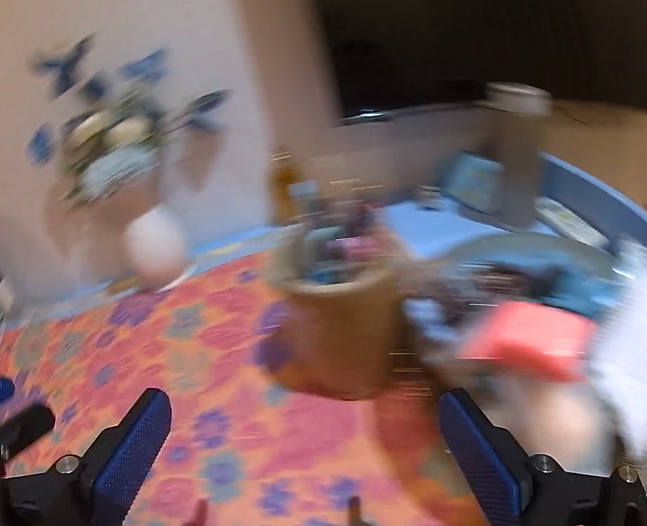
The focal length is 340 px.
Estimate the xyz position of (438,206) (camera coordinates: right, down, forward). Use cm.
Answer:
(18.2, -9.2, 51.6)

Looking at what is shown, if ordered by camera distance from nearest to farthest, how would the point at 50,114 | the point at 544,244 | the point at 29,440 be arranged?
the point at 29,440
the point at 544,244
the point at 50,114

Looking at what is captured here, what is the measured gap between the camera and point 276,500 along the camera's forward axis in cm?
20.2

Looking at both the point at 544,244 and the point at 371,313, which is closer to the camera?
the point at 371,313

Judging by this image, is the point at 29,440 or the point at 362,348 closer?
the point at 29,440

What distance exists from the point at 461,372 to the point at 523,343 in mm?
53

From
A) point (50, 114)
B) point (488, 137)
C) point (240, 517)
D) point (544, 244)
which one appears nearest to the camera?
point (240, 517)

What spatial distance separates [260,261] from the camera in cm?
46.6

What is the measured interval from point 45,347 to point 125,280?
0.639 feet

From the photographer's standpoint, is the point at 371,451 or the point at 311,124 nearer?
the point at 371,451

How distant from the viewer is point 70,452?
0.25 meters

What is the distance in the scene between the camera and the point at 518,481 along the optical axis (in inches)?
2.25

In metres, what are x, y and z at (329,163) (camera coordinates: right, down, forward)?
(0.011, -0.166, 0.550)

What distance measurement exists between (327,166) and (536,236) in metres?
0.35

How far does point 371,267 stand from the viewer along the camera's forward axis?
0.21 m

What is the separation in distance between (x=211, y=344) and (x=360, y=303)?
0.22 meters

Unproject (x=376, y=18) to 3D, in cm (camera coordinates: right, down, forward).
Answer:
(7.3, -31.5, 34.9)

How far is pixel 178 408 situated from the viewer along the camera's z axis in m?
0.29

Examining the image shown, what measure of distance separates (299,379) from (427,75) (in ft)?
1.35

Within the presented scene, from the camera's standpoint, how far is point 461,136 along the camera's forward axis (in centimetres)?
55.8

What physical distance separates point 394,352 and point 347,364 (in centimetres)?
4.0

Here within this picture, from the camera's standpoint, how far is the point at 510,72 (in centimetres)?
40.6

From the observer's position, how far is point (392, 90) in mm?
405
